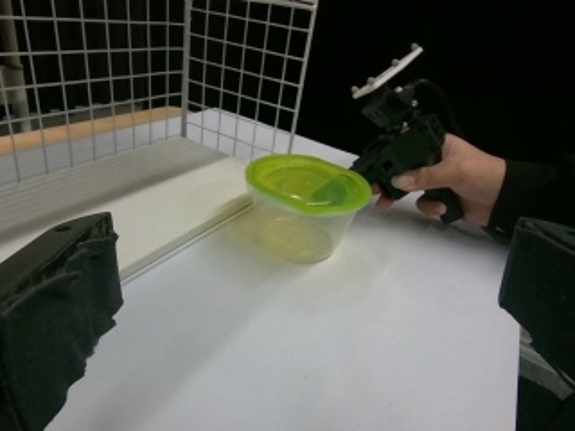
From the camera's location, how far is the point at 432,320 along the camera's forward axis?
0.30 meters

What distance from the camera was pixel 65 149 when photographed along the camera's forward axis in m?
0.43

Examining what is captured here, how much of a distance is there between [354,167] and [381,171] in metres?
0.04

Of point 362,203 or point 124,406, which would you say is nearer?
point 124,406

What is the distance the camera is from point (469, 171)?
1.195ft

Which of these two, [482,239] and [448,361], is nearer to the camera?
[448,361]

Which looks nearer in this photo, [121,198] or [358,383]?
[358,383]

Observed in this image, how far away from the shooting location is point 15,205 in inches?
11.85

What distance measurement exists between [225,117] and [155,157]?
0.798ft

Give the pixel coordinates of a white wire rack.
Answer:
(115, 81)

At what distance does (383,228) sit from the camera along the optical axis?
1.336 ft

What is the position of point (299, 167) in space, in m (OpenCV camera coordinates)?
(0.010, -0.044, 0.364)

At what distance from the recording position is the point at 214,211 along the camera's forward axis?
0.35 m

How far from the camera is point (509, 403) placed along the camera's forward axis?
24.2 centimetres

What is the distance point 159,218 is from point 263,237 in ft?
0.29

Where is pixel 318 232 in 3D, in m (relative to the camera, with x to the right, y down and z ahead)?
(0.024, 0.013, 0.309)

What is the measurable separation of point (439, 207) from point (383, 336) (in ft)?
0.58

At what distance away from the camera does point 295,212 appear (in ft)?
0.96
